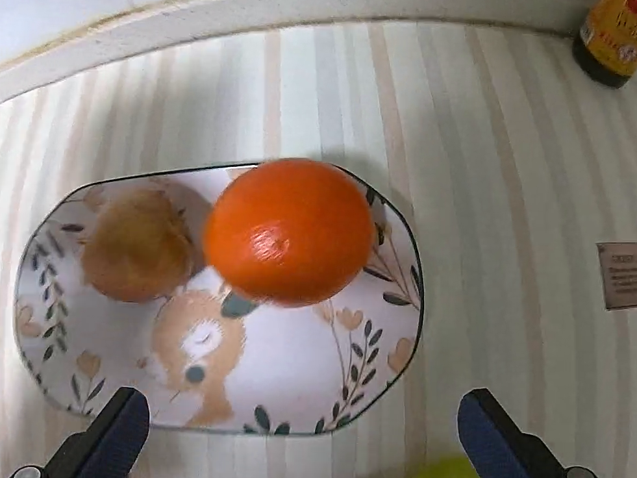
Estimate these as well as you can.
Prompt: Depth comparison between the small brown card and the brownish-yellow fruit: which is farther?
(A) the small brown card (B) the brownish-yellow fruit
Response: (A) the small brown card

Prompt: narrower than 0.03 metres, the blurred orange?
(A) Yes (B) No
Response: (B) No

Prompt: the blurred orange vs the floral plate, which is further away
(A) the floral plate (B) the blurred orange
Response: (A) the floral plate

